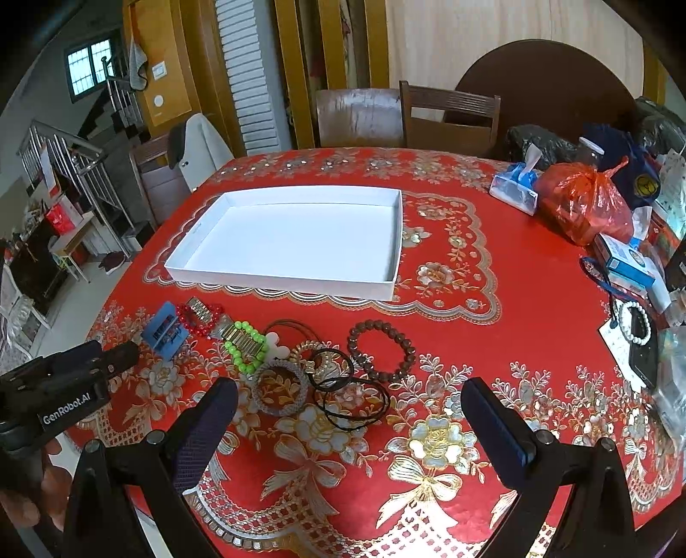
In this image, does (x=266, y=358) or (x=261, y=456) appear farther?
(x=266, y=358)

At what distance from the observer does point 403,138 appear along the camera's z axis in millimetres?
888

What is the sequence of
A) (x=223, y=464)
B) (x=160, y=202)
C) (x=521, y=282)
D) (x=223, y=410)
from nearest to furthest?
(x=223, y=410), (x=223, y=464), (x=521, y=282), (x=160, y=202)

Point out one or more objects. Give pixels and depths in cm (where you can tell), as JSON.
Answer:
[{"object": "shallow white tray", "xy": [388, 289], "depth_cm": 28.5}, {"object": "orange plastic bag", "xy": [585, 201]}, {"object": "pale woven bangle", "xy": [280, 387]}, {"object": "brown bead bracelet", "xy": [381, 350]}, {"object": "red floral tablecloth", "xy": [450, 335], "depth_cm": 26.9}]

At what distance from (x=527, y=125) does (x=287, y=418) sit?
1061mm

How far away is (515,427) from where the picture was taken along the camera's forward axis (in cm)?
6.8

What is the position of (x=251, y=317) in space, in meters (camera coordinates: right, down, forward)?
(-0.113, 0.015, 0.303)

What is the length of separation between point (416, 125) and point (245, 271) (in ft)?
2.782

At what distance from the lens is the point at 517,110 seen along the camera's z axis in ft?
2.159

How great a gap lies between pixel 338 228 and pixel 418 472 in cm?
33.6

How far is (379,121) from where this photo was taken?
33.89 inches

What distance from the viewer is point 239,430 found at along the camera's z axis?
0.221 meters

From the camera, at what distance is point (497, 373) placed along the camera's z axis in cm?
23.6

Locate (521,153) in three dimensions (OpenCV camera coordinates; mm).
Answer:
(566, -490, 611)

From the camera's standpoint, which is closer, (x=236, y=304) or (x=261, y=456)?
(x=261, y=456)

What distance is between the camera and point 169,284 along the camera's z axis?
35.4 cm

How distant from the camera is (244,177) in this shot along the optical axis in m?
0.562

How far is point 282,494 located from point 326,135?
46.04 inches
